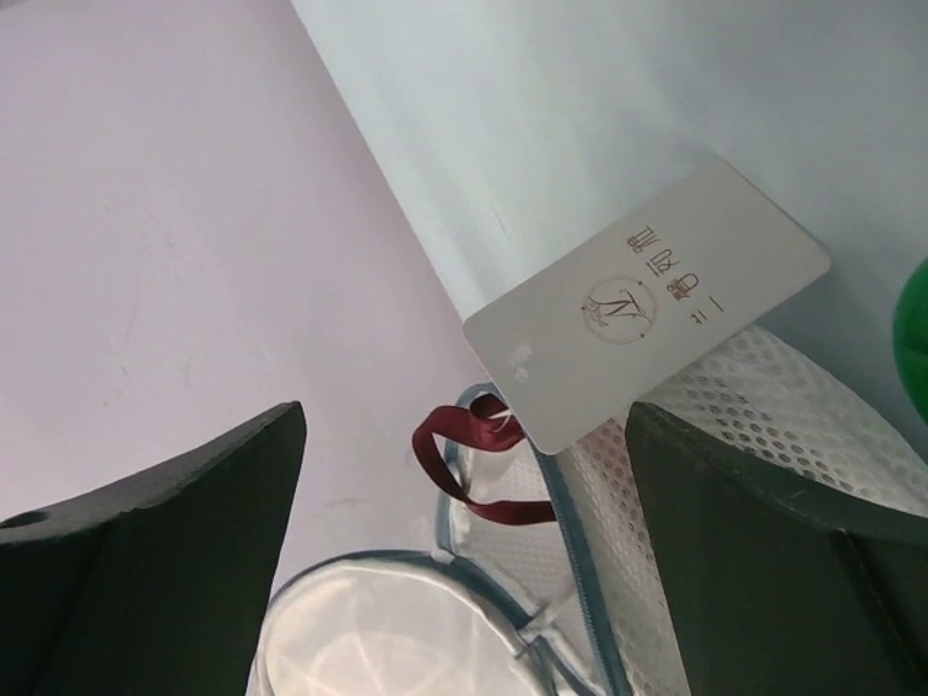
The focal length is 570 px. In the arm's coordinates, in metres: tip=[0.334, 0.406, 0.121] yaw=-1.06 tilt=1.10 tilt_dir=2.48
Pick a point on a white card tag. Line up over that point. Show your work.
White card tag: pixel (577, 341)
Spot straight below the gripper: (547, 359)
Gap right in the image ≈ 0.000 m
Gap up in the image ≈ 0.002 m
Image right, in the arm's axes = (cos(yaw), sin(yaw)) = (cos(-1.06), sin(-1.06)) = (0.489, -0.872)
Image up, in the arm's axes = (-sin(yaw), cos(yaw)) = (0.872, 0.489)
Move = gap right * image right + gap up * image up = 0.000 * (0.489, -0.872) + 0.002 * (0.872, 0.489) = (0.002, 0.001) m
Goal = tip + move = (0.334, 0.406) + (0.002, 0.001) = (0.336, 0.407) m
Distance to move = sqrt(0.002^2 + 0.001^2) = 0.002 m
Lined up to begin with (within 0.02 m)? 0.002 < 0.02, so yes
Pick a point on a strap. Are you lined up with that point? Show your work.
Strap: pixel (516, 514)
Spot straight below the gripper: (547, 359)
Gap right in the image ≈ 0.031 m, ignoring height (the point only appears left of the landing spot because of the viewpoint)
Gap up in the image ≈ -0.080 m
Image right, in the arm's axes = (cos(yaw), sin(yaw)) = (cos(-1.06), sin(-1.06)) = (0.489, -0.872)
Image up, in the arm's axes = (-sin(yaw), cos(yaw)) = (0.872, 0.489)
Move = gap right * image right + gap up * image up = 0.031 * (0.489, -0.872) + (-0.080) * (0.872, 0.489) = (-0.055, -0.066) m
Goal = tip + move = (0.334, 0.406) + (-0.055, -0.066) = (0.279, 0.340) m
Distance to move = sqrt((-0.055)^2 + (-0.066)^2) = 0.086 m
Lined up (within 0.02 m)? 0.086 >= 0.02, so no
